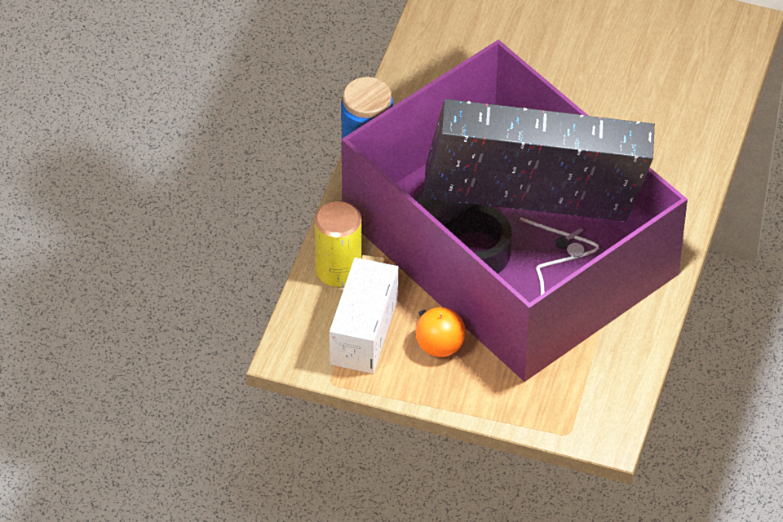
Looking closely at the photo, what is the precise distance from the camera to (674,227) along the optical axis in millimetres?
4664

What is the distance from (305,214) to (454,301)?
98.1cm

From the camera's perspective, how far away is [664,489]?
527.4cm

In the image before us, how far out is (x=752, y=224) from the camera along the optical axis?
550.1 cm

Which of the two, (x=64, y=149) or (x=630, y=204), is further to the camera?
(x=64, y=149)

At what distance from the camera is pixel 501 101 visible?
16.091 feet

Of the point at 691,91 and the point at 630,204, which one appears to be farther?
the point at 691,91

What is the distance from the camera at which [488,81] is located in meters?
4.867

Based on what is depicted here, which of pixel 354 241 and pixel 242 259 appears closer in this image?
pixel 354 241

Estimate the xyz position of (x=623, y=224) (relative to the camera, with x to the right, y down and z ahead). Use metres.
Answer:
(0.338, -0.053, 4.806)

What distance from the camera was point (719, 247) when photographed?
5572mm

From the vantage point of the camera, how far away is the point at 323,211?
4.680 meters

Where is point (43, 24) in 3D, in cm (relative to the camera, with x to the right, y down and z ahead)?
(-62.2, -42.3, 590.2)

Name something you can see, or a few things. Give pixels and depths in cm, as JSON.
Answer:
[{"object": "can", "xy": [337, 241], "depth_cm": 466.4}]

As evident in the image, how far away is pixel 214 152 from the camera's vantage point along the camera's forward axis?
5.715m

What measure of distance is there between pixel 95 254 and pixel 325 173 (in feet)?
1.402

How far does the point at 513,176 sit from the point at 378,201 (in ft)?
0.778

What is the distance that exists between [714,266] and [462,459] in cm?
59.0
